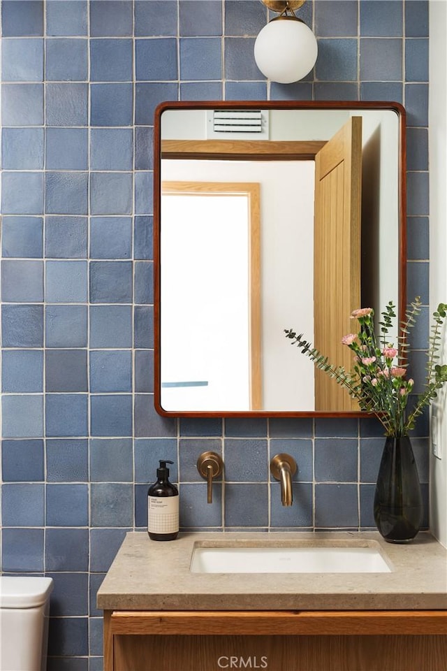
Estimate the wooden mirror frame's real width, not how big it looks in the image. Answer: 61 cm.
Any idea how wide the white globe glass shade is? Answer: 15 cm.
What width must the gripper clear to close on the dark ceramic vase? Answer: 10 cm.
